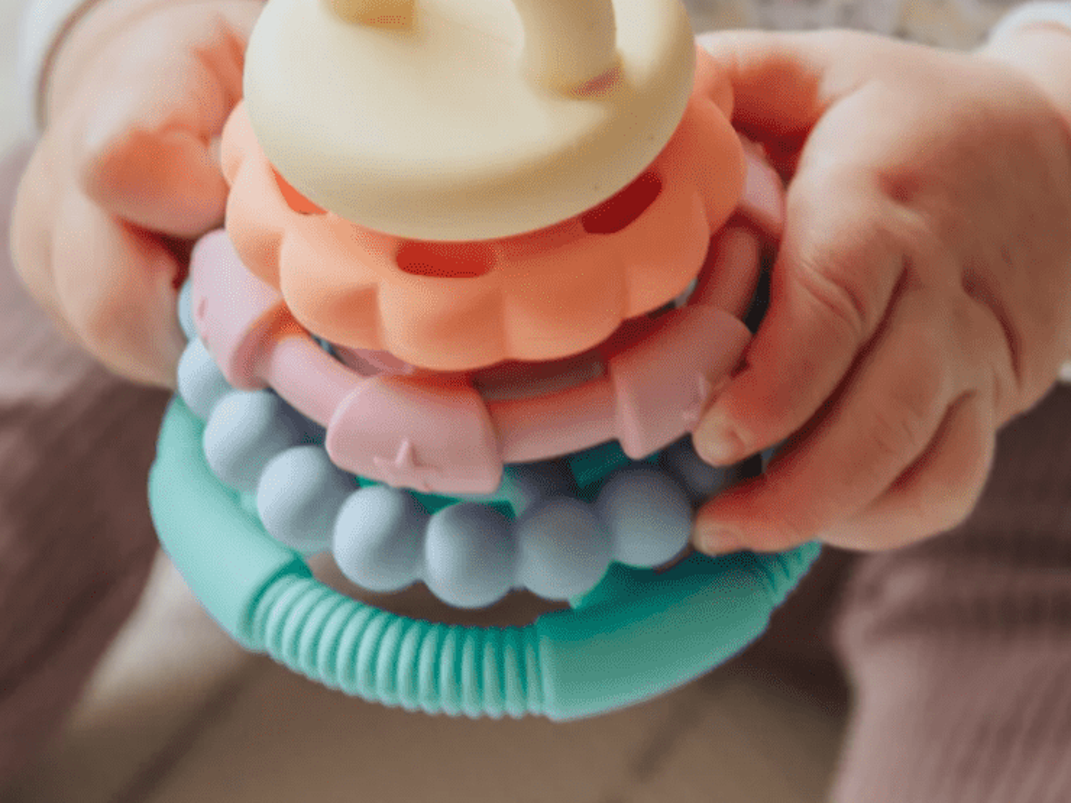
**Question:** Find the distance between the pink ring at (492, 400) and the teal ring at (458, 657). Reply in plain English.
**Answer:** Going straight from the pink ring at (492, 400) to the teal ring at (458, 657) covers 4.0 cm.

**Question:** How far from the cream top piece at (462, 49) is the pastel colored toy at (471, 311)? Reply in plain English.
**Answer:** The vector from the pastel colored toy at (471, 311) to the cream top piece at (462, 49) has a length of 3.4 cm.

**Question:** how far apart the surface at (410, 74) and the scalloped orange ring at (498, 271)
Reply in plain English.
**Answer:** Measured point to point, the surface at (410, 74) and the scalloped orange ring at (498, 271) are 2.9 cm apart.

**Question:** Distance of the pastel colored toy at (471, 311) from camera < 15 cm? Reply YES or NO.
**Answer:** NO

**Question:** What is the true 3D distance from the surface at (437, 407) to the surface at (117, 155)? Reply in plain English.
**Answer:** The distance from the surface at (437, 407) to the surface at (117, 155) is 8.5 cm.

